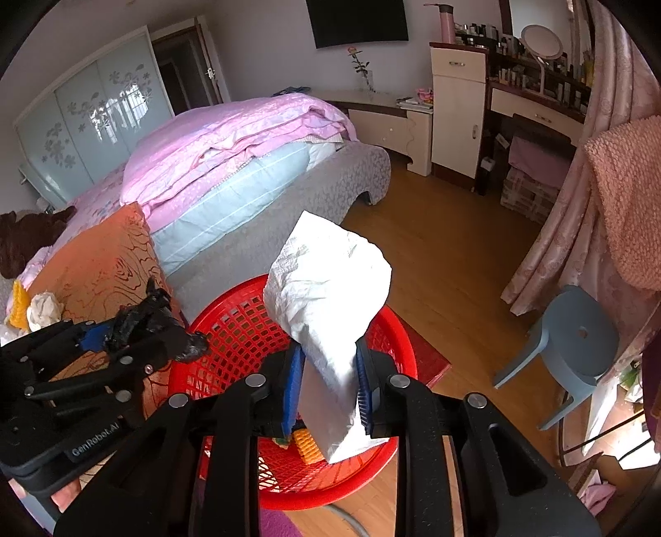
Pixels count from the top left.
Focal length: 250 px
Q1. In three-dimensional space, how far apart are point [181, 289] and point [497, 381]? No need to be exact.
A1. 976mm

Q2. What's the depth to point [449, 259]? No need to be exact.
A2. 908mm

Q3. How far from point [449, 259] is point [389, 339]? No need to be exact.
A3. 840mm

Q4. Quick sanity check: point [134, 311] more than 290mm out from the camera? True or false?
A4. false

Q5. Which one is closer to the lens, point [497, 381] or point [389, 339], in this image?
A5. point [389, 339]

